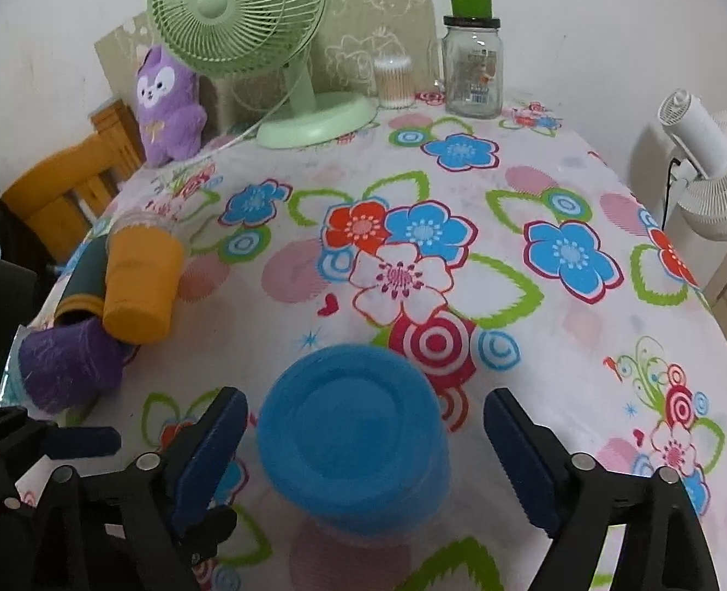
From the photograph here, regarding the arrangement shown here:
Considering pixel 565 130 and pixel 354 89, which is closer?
pixel 565 130

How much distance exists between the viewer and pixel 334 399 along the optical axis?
9.1cm

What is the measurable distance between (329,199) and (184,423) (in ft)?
0.725

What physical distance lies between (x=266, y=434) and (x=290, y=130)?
406 mm

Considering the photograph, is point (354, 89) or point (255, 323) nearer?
point (255, 323)

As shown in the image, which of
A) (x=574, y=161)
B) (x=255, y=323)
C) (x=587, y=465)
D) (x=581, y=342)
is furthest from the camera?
(x=574, y=161)

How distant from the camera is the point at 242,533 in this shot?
5.17 inches

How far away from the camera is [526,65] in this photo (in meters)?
0.421

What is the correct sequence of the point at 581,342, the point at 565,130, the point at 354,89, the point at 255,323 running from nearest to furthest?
the point at 581,342 < the point at 255,323 < the point at 565,130 < the point at 354,89

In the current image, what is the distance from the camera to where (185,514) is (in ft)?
0.197

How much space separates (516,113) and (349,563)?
51.7cm

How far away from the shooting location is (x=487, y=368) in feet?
0.564

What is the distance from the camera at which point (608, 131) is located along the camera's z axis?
481 mm

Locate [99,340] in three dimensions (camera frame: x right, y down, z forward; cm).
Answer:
(-18.9, 3.1, 18.4)

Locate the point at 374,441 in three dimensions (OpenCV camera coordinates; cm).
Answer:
(0.3, 3.8, 8.2)

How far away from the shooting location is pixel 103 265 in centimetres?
22.2

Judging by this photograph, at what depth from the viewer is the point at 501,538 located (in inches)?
4.49

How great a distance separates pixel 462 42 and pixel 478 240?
28.0 centimetres

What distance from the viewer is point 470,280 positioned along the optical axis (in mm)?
213

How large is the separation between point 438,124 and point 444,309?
0.960ft

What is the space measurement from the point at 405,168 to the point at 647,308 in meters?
0.250

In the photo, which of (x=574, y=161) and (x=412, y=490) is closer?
(x=412, y=490)

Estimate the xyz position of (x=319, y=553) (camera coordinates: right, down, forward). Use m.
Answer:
(-0.021, 0.121, 0.123)
